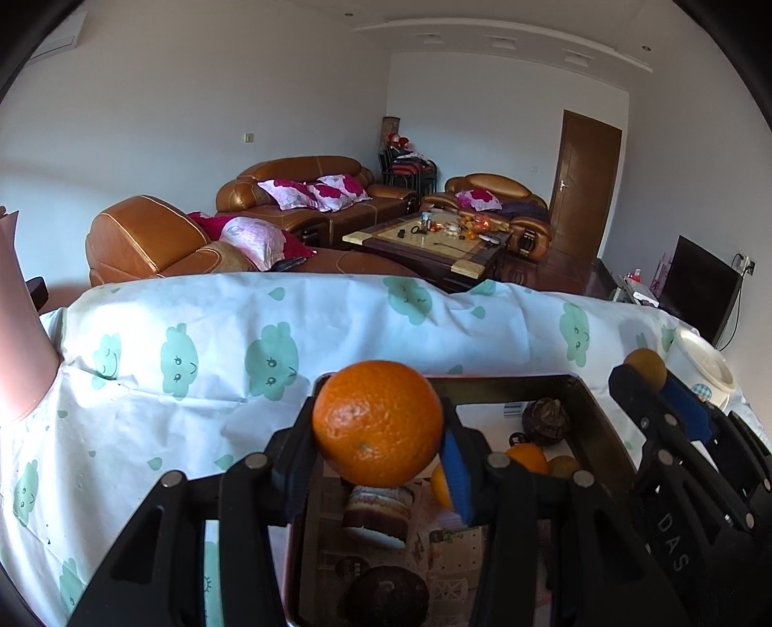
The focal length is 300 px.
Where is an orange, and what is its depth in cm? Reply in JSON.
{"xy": [376, 412], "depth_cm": 8.9}
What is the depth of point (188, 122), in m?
1.525
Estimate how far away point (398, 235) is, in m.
1.670
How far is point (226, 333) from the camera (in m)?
0.219
